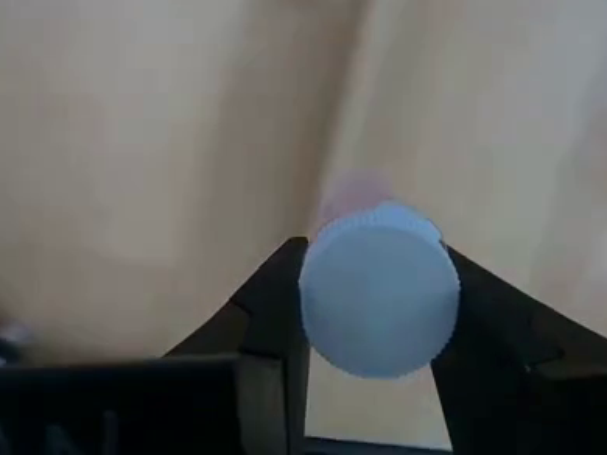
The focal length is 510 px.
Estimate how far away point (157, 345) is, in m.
0.231
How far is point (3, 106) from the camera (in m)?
0.202
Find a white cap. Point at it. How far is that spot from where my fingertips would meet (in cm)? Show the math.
Where the fingertips would meet: pixel (368, 267), depth ≈ 11.0 cm
White cap: pixel (377, 275), depth ≈ 8.3 cm
Ahead = object depth - fingertip depth = 8.3 - 11.0 = -2.7 cm
Right of the fingertips ≈ -0.1 cm
Down from the fingertips ≈ -0.3 cm
Distance = √(ahead² + right² + down²) = √((-2.7)² + (-0.1)² + (-0.3)²) = 2.7 cm
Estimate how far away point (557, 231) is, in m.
0.207
